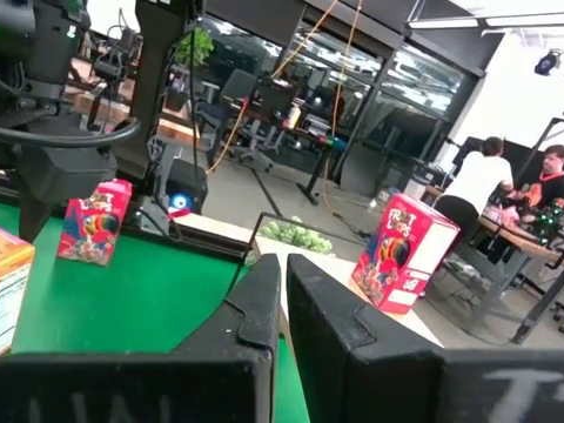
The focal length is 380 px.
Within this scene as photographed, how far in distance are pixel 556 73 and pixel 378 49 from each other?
1851 mm

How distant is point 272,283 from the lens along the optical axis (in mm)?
85

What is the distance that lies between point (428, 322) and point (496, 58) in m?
3.62

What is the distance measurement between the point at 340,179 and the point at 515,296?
2.30 meters

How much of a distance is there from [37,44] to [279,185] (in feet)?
14.49

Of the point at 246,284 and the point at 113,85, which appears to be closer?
the point at 246,284

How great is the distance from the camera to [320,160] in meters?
4.88

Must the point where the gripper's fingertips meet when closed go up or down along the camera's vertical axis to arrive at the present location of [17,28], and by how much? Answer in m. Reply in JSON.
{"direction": "up", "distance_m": 0.127}

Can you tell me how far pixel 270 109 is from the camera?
4473 millimetres

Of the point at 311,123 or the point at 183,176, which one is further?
the point at 311,123

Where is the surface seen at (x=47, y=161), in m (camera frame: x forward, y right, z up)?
(0.250, -0.161, 0.034)

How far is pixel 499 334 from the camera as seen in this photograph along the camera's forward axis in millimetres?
3162

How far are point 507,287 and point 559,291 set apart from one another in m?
0.46

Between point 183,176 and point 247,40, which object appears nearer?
point 183,176

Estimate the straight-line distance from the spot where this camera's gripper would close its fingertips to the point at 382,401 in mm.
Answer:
60

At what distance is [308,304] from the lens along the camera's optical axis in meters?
0.08

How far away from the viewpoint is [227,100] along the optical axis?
4.40 metres

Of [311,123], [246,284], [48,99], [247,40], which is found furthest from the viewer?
[311,123]

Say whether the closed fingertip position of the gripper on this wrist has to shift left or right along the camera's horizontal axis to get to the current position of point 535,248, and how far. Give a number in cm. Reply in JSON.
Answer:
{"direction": "right", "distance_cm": 173.5}

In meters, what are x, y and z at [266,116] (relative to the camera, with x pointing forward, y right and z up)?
(4.481, -0.194, 1.106)

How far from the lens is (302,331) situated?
0.09 metres

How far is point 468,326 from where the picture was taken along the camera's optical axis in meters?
3.07

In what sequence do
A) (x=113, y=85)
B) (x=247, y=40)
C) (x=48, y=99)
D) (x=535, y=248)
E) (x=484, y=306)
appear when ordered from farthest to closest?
(x=247, y=40), (x=484, y=306), (x=535, y=248), (x=113, y=85), (x=48, y=99)

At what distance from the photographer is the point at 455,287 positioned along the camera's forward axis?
3.55 meters

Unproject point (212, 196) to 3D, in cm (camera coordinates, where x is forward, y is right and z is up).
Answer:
(337.0, -62.6, 13.0)

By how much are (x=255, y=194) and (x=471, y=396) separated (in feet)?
12.87

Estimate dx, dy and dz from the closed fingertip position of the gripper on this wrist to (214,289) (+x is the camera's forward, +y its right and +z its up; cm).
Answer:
(50.6, -11.3, -10.8)
